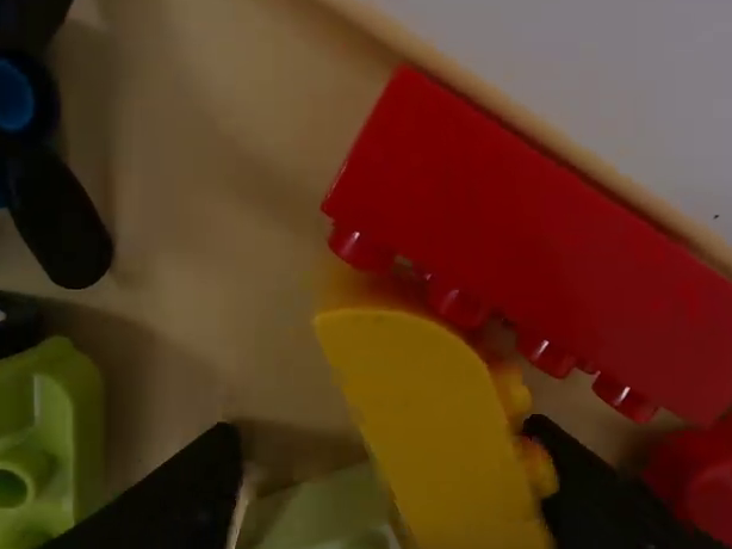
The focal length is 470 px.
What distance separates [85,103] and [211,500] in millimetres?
73

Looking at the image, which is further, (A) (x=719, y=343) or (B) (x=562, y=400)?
(B) (x=562, y=400)

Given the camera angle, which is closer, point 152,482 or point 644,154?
point 152,482

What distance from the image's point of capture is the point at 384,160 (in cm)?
6.3

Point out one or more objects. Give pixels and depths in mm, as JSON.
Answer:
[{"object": "yellow block", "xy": [448, 432], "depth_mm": 71}]

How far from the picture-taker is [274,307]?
0.312ft

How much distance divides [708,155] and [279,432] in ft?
0.347

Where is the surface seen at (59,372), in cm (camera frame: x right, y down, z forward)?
(-5.6, 1.8, 8.6)

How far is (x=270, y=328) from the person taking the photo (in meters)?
0.096

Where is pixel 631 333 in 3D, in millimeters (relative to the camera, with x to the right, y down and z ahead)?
(40, 9, 69)

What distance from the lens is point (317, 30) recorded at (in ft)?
0.270

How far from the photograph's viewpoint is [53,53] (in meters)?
0.082

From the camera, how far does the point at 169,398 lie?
9.9cm

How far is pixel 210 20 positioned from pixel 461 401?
0.077 m

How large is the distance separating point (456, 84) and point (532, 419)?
2.51 inches

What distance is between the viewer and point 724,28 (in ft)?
0.279

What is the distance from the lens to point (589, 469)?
0.224ft
